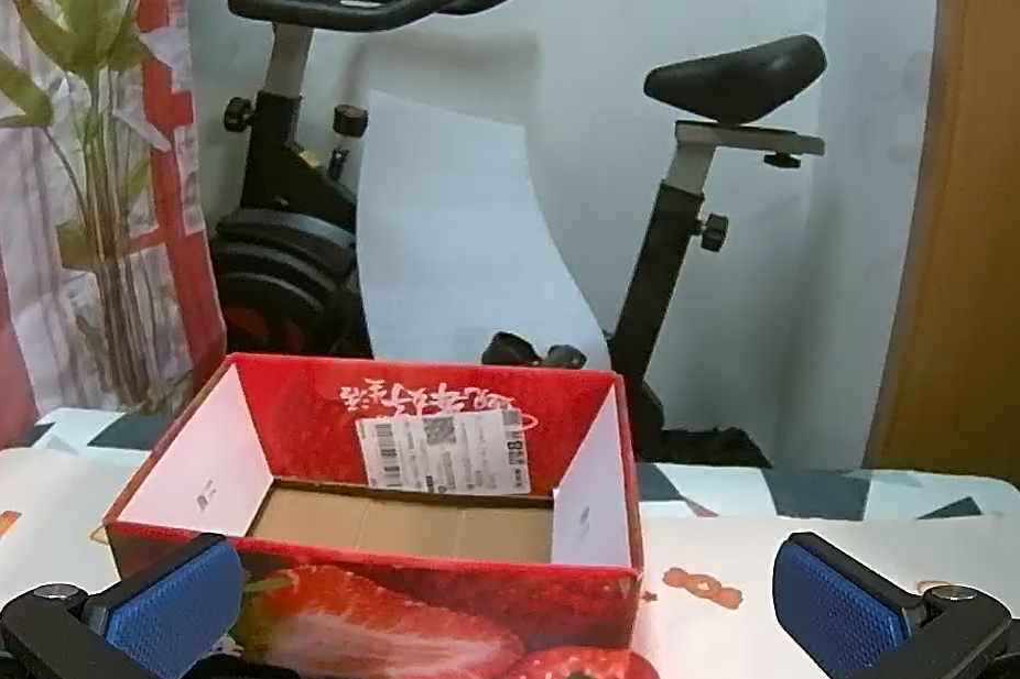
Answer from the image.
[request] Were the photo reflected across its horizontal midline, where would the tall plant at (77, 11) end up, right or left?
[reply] Left
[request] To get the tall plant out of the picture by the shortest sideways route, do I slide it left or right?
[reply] Left
